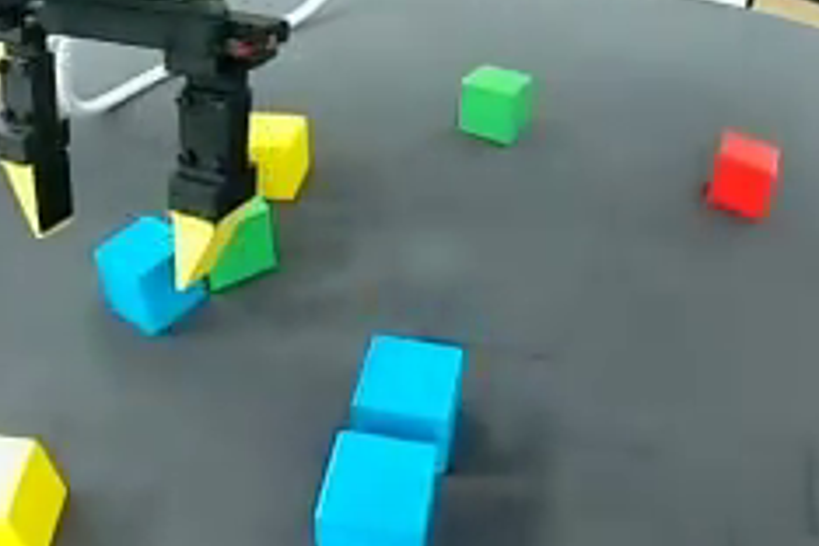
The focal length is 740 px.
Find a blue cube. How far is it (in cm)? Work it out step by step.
Pixel: (379, 484)
Edges: (321, 496), (432, 515)
Size in the image = √((432 − 321)² + (515 − 496)²) = 113 px
Physical size ≈ 3.0 cm
Depth = focal length × physical size / size in the image = 740 × 3.0 / 113 = 19.6 cm
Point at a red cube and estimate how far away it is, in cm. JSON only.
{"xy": [747, 169], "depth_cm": 32.9}
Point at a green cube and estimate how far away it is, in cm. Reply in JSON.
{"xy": [498, 92], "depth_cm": 36.0}
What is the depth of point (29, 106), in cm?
24.9
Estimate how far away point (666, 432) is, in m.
0.25
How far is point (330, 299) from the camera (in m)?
0.29
